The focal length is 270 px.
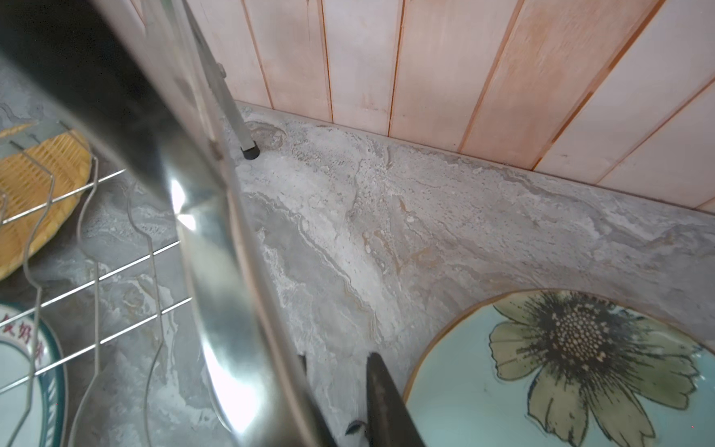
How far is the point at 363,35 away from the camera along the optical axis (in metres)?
0.215

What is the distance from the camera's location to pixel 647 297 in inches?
7.64

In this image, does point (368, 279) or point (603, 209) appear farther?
point (603, 209)

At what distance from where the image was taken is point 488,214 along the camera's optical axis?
222 millimetres

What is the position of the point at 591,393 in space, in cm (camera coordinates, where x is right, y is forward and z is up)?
(12.8, 16.4, -8.7)

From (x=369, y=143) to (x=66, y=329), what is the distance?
10.83 inches

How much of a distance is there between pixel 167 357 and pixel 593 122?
343 mm

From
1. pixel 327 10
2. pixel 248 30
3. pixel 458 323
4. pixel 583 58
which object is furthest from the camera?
pixel 248 30

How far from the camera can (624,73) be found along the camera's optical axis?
0.186 metres

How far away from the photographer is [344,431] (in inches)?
6.41

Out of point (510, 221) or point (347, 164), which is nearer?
point (510, 221)

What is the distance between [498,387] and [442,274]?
6.7 centimetres

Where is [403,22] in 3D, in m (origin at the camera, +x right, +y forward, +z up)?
(0.033, 0.200, 0.139)

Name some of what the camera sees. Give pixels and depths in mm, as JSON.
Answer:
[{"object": "mint flower plate", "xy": [575, 376], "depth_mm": 167}]

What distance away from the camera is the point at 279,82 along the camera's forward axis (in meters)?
0.279

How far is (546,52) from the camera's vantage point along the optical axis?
0.189m

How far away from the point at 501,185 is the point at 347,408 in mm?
194

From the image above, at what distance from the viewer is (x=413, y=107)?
251 millimetres
